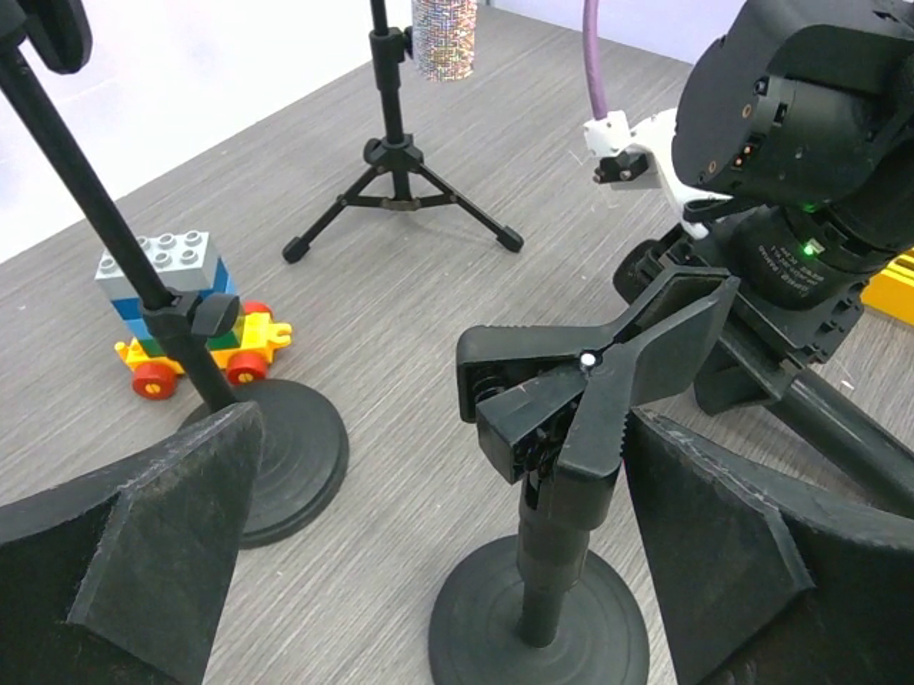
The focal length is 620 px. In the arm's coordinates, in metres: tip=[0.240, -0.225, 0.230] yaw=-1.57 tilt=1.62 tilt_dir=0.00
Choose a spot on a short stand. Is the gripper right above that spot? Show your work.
Short stand: pixel (306, 445)
Where the gripper would land: (474, 664)
Offset right in the picture ≈ -0.100 m
Offset up in the picture ≈ 0.123 m
Picture right, in the arm's axes = (cos(yaw), sin(yaw)) = (cos(-1.57), sin(-1.57)) = (0.001, -1.000)
Picture up, in the arm's axes = (-sin(yaw), cos(yaw)) = (1.000, 0.001)
Move = offset right × picture right + offset up × picture up = -0.100 × (0.001, -1.000) + 0.123 × (1.000, 0.001) = (0.123, 0.100) m
New position = tip + move = (0.240, -0.225) + (0.123, 0.100) = (0.363, -0.125) m
Distance to move = √(0.123² + 0.100²) = 0.159 m
Lined up (within 0.02 m)? 0.159 ≥ 0.02, so no
